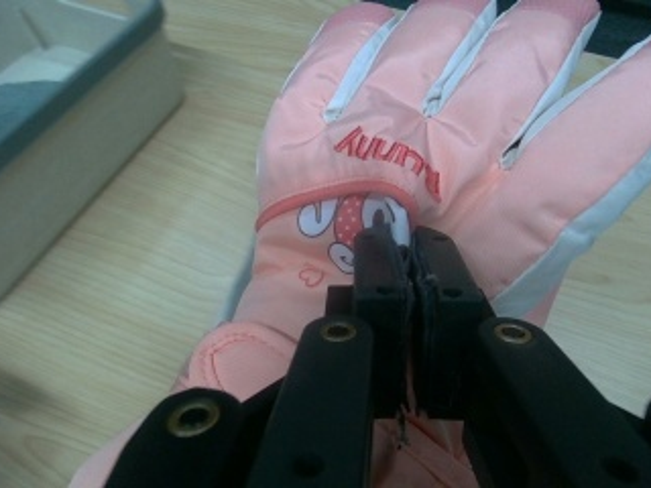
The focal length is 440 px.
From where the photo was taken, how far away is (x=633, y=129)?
92 millimetres

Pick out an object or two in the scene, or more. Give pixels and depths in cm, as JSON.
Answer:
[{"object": "glove", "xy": [452, 123], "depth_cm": 12.4}]

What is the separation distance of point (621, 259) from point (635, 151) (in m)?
0.25

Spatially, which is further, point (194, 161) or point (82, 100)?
point (194, 161)

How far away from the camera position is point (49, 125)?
0.913ft

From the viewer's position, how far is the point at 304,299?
11.4 centimetres

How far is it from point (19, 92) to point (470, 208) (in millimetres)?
408

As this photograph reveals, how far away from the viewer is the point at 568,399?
0.05m

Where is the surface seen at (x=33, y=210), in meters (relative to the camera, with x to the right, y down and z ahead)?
(-0.187, -0.022, 0.295)

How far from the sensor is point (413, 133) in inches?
4.86

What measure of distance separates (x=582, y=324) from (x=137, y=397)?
0.28 meters

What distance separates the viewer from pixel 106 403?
26.4cm

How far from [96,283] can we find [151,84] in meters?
0.16

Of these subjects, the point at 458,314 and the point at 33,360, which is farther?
the point at 33,360

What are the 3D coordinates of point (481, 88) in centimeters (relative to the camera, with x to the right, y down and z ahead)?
(4.4, -4.4, 12.3)

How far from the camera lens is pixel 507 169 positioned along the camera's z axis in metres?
0.11

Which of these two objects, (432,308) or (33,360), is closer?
(432,308)

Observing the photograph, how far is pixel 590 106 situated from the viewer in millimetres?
98
